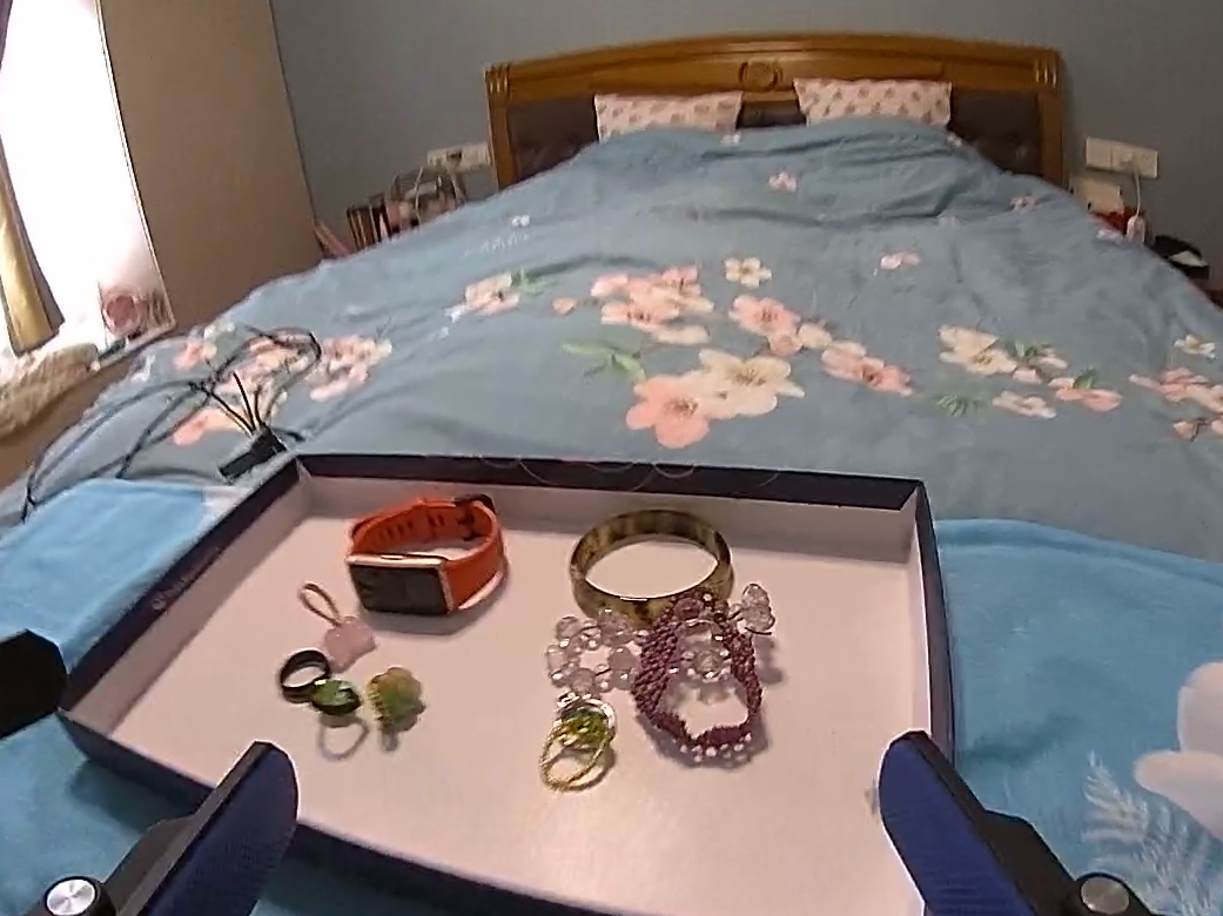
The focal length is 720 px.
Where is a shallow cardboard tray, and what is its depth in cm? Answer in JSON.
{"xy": [766, 866], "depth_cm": 17.4}
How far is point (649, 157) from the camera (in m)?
1.677
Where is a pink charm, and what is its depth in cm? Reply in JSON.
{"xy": [348, 638], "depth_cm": 26.3}
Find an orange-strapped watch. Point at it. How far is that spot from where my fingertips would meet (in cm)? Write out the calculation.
Where the fingertips would meet: pixel (590, 746), depth ≈ 12.9 cm
Orange-strapped watch: pixel (394, 579), depth ≈ 27.0 cm
Ahead = object depth - fingertip depth = 27.0 - 12.9 = 14.1 cm
Right of the fingertips ≈ -7.4 cm
Down from the fingertips ≈ -2.4 cm
Straight-line distance = √(ahead² + right² + down²) = √(14.1² + (-7.4)² + (-2.4)²) = 16.1 cm
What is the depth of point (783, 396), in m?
0.527
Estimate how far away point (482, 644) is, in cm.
26.1
